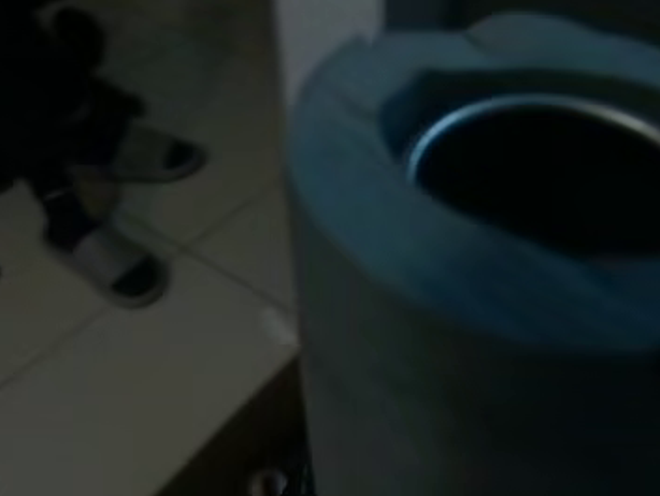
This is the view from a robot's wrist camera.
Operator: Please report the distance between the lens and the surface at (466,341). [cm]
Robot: I'd estimate 4.0 centimetres.
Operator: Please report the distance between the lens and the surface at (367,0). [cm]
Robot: I'd estimate 79.3 centimetres.
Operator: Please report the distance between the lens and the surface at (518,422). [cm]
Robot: I'd estimate 4.2 centimetres.
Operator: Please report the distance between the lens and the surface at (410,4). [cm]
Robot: I'd estimate 82.7 centimetres.
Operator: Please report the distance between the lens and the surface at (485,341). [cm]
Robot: I'd estimate 4.0 centimetres.
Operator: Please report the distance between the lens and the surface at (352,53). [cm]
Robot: I'd estimate 5.8 centimetres.
